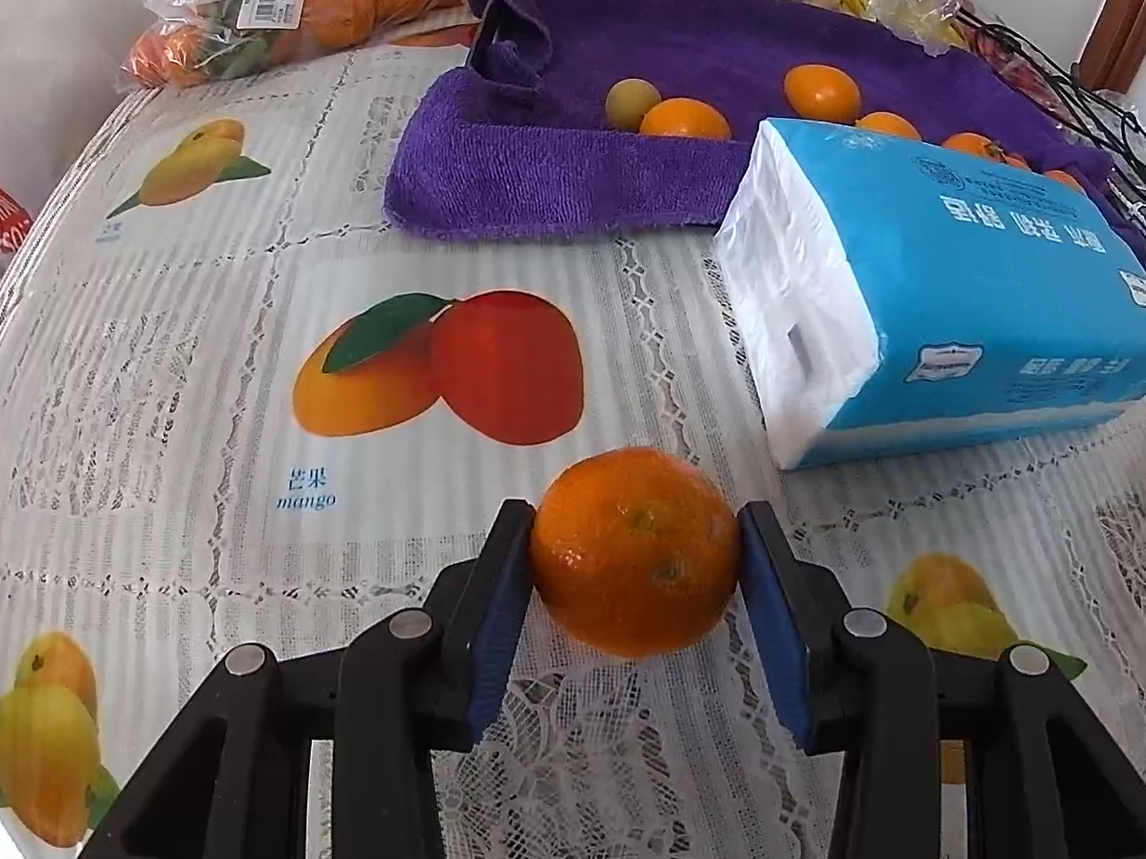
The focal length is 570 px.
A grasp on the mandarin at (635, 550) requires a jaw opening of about 3.9 centimetres.
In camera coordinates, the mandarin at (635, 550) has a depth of 9.3 centimetres.
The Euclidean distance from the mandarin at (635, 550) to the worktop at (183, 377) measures 14.5 centimetres.
